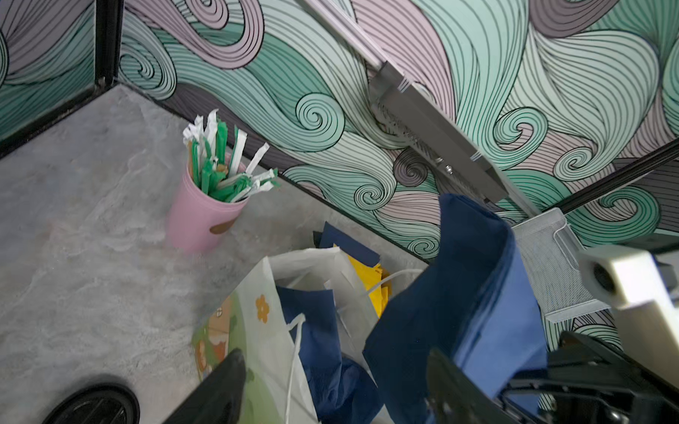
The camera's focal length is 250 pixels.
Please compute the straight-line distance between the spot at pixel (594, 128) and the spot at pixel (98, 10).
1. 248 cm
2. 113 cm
2.
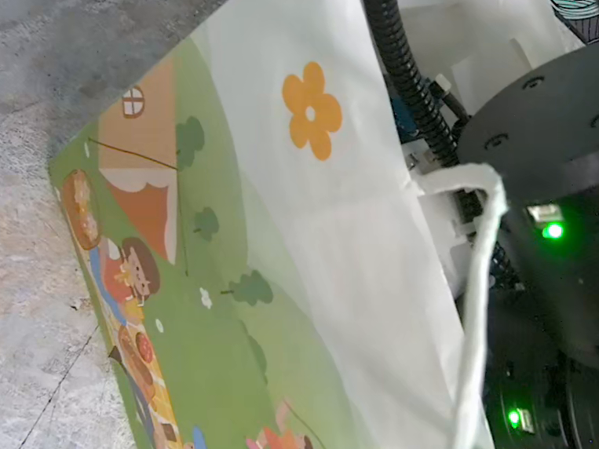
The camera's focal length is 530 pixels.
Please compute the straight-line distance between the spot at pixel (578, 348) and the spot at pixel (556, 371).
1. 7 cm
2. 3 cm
2.
